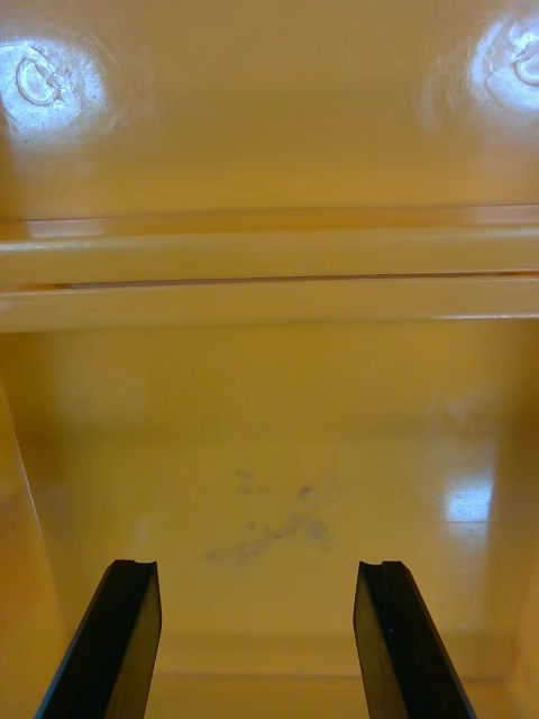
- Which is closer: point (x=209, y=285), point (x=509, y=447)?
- The nearer one is point (x=209, y=285).
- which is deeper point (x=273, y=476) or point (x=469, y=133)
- That would be point (x=273, y=476).
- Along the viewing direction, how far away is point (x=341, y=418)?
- The depth is 9.2in.
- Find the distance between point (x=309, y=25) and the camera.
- Estimated at 6.9in.
